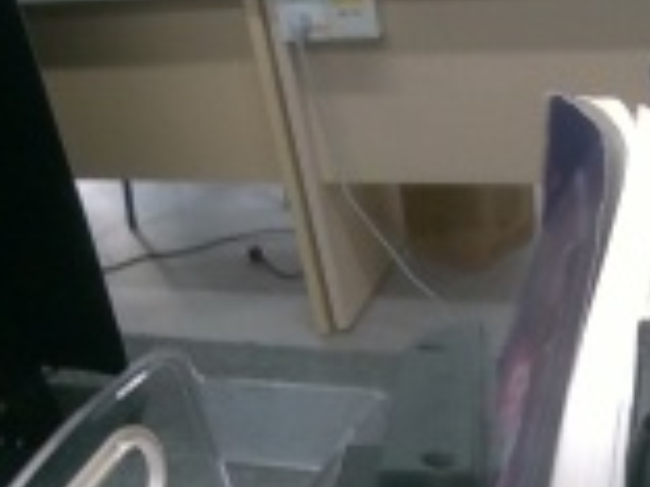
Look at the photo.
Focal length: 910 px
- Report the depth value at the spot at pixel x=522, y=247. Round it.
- Approx. 205 centimeters.
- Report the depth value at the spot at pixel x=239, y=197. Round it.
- Approx. 255 centimeters.
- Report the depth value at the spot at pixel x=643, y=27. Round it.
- Approx. 134 centimeters.
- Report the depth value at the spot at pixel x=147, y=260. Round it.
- Approx. 230 centimeters.
